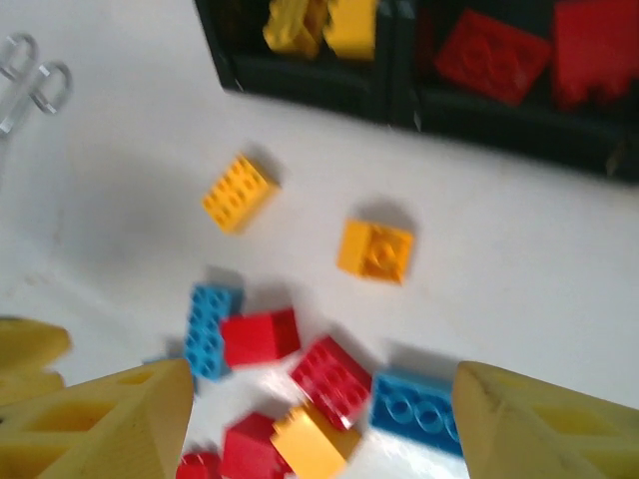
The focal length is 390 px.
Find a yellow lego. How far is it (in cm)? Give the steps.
Location: (241, 194)
Opposite edges: (214, 222), (259, 170)
Span in the image = sqrt((259 - 214)^2 + (222 - 170)^2) = 69 px
Physical span ≈ 4.8 cm
Depth = focal length * physical span / span in the image = 390 * 4.8 / 69 = 27.1 cm
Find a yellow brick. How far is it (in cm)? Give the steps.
Location: (375, 249)
Opposite edges: (342, 244), (408, 259)
Span in the image = sqrt((408 - 342)^2 + (259 - 244)^2) = 68 px
Physical span ≈ 4.0 cm
Depth = focal length * physical span / span in the image = 390 * 4.0 / 68 = 22.9 cm
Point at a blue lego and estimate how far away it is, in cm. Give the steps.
Location: (214, 303)
Opposite edges: (205, 376), (219, 285)
Span in the image = sqrt((219 - 205)^2 + (376 - 285)^2) = 92 px
Physical span ≈ 6.4 cm
Depth = focal length * physical span / span in the image = 390 * 6.4 / 92 = 27.1 cm
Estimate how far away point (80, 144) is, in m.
0.362
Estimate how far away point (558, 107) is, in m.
0.198
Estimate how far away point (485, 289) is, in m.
0.222
